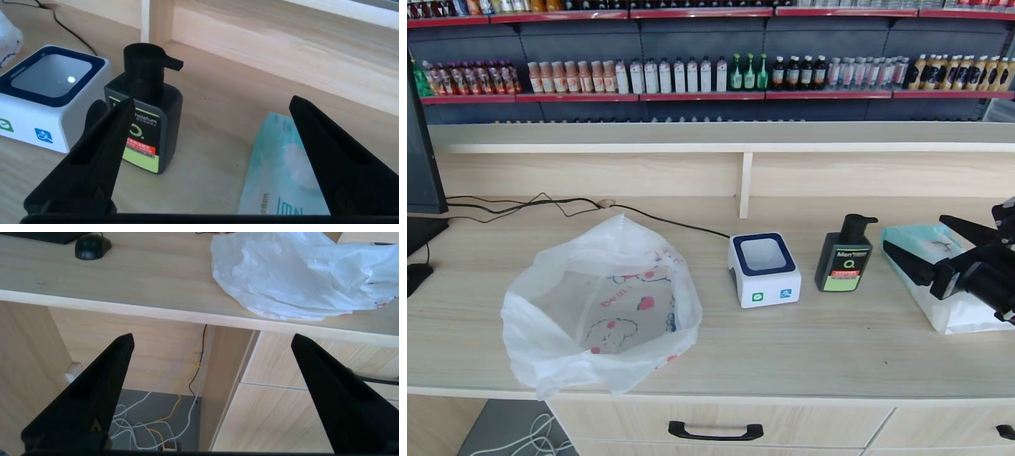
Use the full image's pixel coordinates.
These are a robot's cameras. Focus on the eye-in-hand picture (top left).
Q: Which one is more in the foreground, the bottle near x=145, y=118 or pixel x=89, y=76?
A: The bottle near x=145, y=118.
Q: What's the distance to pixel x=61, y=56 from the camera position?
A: Roughly 25.6 centimetres.
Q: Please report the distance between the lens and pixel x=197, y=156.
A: Roughly 25.7 centimetres.
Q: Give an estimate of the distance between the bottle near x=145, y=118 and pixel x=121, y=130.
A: Roughly 8.0 centimetres.
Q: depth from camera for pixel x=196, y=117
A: Roughly 30.5 centimetres.
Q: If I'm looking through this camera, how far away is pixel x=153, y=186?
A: Roughly 22.2 centimetres.
